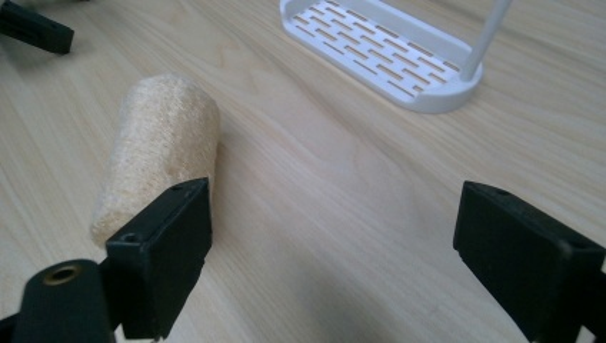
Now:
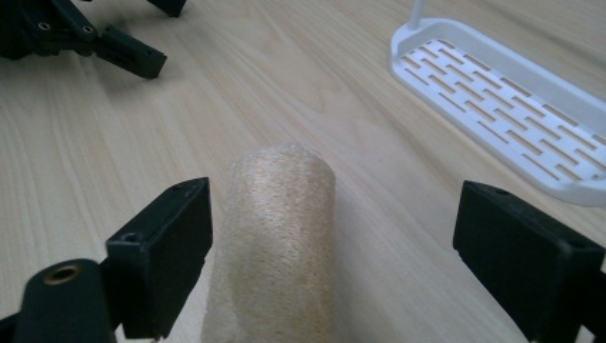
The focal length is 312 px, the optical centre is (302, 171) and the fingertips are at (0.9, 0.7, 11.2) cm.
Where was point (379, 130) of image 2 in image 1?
[271, 76]
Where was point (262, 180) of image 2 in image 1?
[140, 101]
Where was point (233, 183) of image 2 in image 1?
[121, 112]
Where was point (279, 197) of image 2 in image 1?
[154, 112]
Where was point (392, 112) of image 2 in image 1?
[283, 61]
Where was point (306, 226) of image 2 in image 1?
[178, 133]
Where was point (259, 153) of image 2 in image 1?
[140, 83]
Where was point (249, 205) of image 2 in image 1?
[129, 120]
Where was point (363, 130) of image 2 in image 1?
[257, 77]
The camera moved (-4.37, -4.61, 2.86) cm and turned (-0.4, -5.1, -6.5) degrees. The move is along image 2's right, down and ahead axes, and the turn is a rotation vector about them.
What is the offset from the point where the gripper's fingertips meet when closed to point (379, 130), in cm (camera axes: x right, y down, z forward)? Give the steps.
In image 1: (271, 76)
Lens distortion: small
Without the rotation = (271, 76) rotated by (0.4, 5.1, 6.5) degrees = (310, 73)
Shift in x = 310 - 379 = -69 px
Pixels from centre = 310 - 302 = 8 px
Depth = (focal length * move right - pixels from centre * move ahead) / shift = (312 * (-4.37) - 8 * 2.86) / (-69) = (-1363.44 - 22.88) / (-69) = -1386.32 / (-69) = 20.1 cm
Right of the camera = (x - centre x) * depth / focal length = (379 - 302) * 20.1 / 312 = 5.0 cm
Down from the camera = (y - centre y) * depth / focal length = (130 - 171) * 20.1 / 312 = -2.6 cm
Offset = (right, down, depth) - fingertips = (5.0, -2.6, 20.1) - (0.9, 0.7, 11.2) = (4.1, -3.3, 8.9) cm
Between the fingers? no
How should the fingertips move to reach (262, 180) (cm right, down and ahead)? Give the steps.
In image 1: (140, 101)
Lens distortion: small
Without the rotation = (140, 101) rotated by (0.4, 5.1, 6.5) degrees = (182, 86)
Shift in y = 86 - 180 = -94 px
Pixels from centre = 86 - 171 = -85 px
Depth = (focal length * move down - pixels from centre * move ahead) / shift = (312 * (-4.61) - (-85) * 2.86) / (-94) = (-1438.32 - (-243.1)) / (-94) = -1195.22 / (-94) = 12.7 cm
Right of the camera = (x - centre x) * depth / focal length = (262 - 302) * 12.7 / 312 = -1.6 cm
Down from the camera = (y - centre y) * depth / focal length = (180 - 171) * 12.7 / 312 = 0.4 cm
Offset = (right, down, depth) - fingertips = (-1.6, 0.4, 12.7) - (0.9, 0.7, 11.2) = (-2.5, -0.3, 1.5) cm
Between the fingers? no
